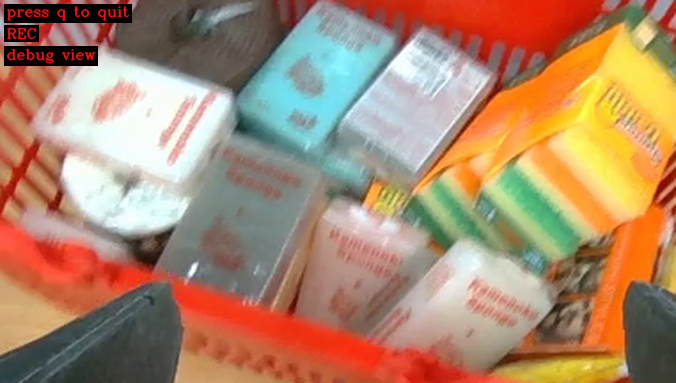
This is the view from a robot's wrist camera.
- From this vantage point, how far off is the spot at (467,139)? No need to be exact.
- 51 cm
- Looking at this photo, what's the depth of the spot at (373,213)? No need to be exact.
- 50 cm
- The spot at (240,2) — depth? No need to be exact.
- 56 cm
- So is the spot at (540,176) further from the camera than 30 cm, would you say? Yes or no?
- yes
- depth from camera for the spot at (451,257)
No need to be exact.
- 43 cm
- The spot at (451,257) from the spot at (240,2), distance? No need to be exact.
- 25 cm
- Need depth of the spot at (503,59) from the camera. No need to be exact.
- 57 cm
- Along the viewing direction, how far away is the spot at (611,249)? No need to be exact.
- 44 cm
